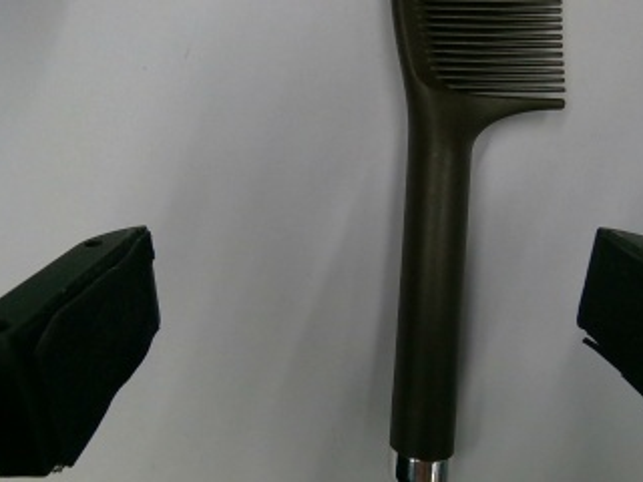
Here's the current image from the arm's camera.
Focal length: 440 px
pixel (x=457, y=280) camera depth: 5 inches
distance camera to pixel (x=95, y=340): 3 inches
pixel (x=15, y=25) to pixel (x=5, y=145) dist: 2 inches
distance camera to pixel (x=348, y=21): 6 inches
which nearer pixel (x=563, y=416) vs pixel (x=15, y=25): pixel (x=563, y=416)
